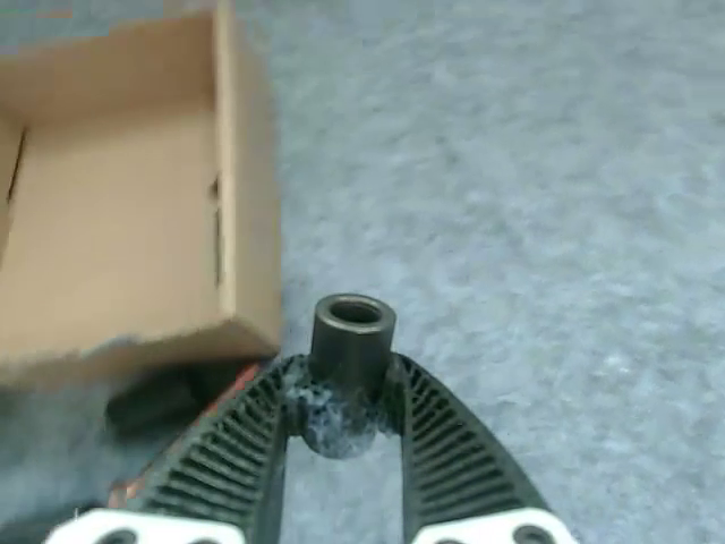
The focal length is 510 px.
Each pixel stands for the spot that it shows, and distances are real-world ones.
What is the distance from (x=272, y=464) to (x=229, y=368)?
132mm

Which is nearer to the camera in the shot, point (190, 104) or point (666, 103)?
point (666, 103)

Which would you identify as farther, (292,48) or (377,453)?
(292,48)

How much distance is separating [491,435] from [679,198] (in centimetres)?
16.4

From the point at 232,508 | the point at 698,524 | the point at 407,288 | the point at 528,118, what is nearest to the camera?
the point at 232,508

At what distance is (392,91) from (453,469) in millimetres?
210

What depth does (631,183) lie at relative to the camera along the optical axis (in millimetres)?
215

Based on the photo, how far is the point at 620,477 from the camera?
0.576ft

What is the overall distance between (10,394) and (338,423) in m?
0.197

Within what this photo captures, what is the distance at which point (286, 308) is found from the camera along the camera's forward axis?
0.729 ft

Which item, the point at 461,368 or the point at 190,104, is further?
the point at 190,104

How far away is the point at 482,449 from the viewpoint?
93 mm

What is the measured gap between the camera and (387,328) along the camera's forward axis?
10.9cm

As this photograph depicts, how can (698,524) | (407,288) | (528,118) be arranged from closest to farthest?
(698,524) < (407,288) < (528,118)

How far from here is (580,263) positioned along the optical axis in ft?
0.674

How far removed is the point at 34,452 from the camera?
21.8cm

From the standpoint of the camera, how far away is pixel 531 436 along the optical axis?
0.185 meters

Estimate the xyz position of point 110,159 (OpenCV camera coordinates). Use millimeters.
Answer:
(-140, -60, 272)

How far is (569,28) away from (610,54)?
2.5cm

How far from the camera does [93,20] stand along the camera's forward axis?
1.054 feet

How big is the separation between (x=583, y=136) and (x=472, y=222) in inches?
2.50

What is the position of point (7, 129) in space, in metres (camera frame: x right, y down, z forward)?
(-0.193, -0.075, 0.268)

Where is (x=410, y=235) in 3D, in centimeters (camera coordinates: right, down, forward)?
(1.6, -1.6, 22.4)
